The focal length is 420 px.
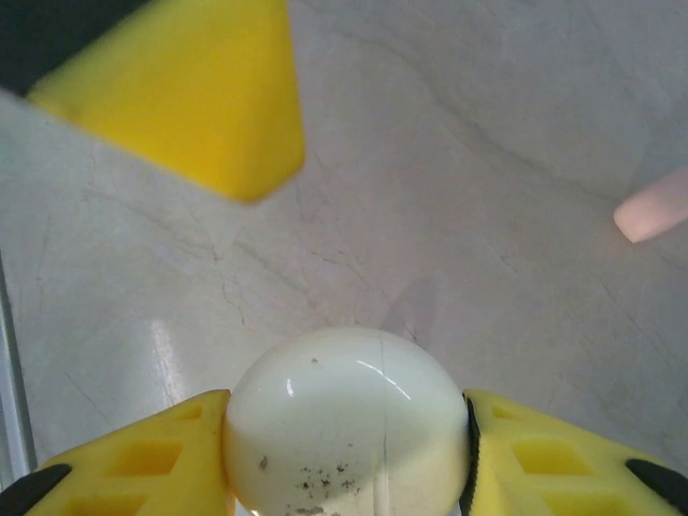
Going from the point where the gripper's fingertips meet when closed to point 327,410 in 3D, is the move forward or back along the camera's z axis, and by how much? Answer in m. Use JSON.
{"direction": "back", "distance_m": 0.022}

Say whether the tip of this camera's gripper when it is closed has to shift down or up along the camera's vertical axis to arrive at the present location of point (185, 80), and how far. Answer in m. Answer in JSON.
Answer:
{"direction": "up", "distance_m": 0.066}

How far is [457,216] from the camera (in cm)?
29.7

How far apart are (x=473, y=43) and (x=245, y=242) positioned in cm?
24.3

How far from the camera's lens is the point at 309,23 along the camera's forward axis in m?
0.36

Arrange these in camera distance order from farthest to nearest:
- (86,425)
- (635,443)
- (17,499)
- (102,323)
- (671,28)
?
1. (671,28)
2. (102,323)
3. (86,425)
4. (635,443)
5. (17,499)

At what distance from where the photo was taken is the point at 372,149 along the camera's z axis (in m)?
0.32

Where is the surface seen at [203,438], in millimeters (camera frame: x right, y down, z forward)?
(-23, 30, 71)

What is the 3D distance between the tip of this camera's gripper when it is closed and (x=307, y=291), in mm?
197

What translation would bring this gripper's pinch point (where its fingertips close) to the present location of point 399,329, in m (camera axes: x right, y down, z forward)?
(0.038, 0.011, 0.184)

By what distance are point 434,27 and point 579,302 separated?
0.807ft

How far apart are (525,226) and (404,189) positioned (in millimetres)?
87

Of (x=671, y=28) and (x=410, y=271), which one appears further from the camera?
(x=671, y=28)

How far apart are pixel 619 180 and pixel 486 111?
106 millimetres

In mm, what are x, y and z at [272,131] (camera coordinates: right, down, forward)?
(-14, -27, 88)

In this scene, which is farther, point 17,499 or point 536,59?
point 536,59

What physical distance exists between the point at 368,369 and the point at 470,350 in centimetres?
21.4

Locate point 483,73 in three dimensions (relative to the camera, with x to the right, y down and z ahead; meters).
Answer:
(0.114, -0.147, 0.331)

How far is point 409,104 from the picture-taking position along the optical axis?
32.8 centimetres

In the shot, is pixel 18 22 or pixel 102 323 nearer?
pixel 18 22

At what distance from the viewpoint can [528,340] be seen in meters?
0.27

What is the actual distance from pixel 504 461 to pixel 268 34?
0.264 feet

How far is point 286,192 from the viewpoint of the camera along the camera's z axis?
31.2 cm

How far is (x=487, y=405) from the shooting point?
81 mm

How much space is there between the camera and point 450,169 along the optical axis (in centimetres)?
30.8

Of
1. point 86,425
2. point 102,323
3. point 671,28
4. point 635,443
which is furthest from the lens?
point 671,28

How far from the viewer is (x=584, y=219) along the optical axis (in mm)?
289
